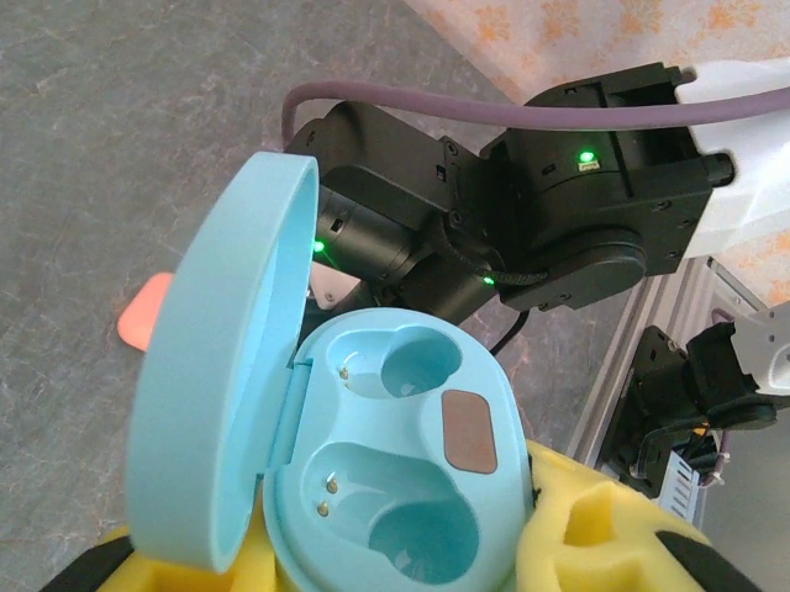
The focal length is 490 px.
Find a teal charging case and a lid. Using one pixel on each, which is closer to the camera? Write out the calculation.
Teal charging case: pixel (379, 434), depth ≈ 7.5 cm
Lid: pixel (226, 333), depth ≈ 5.1 cm
Depths: 5.1 < 7.5
Closer: lid
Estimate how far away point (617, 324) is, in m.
0.565
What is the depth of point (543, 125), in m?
0.167
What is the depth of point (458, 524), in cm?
7.0
